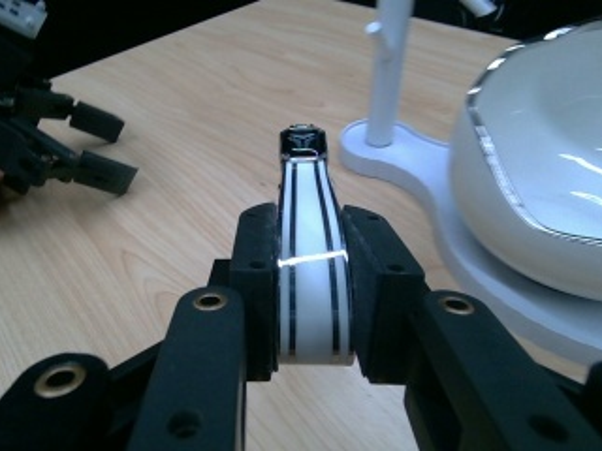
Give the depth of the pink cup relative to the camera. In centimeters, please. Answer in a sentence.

I don't see any pink cup in this image.

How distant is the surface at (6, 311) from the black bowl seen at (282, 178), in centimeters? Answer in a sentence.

I can't see the black bowl here.

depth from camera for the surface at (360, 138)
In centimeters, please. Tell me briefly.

Roughly 31.5 centimetres from the viewpoint.

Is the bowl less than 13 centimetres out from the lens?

No

